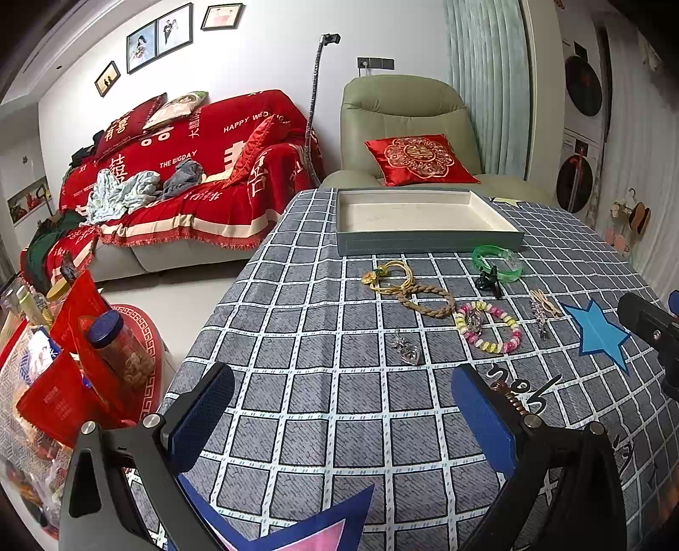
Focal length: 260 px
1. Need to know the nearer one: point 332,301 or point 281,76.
point 332,301
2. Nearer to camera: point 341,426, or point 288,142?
point 341,426
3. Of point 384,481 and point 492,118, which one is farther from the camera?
point 492,118
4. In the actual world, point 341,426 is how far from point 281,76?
198.4 cm
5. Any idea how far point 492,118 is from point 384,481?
161.2 cm
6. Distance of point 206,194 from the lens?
103.0 cm
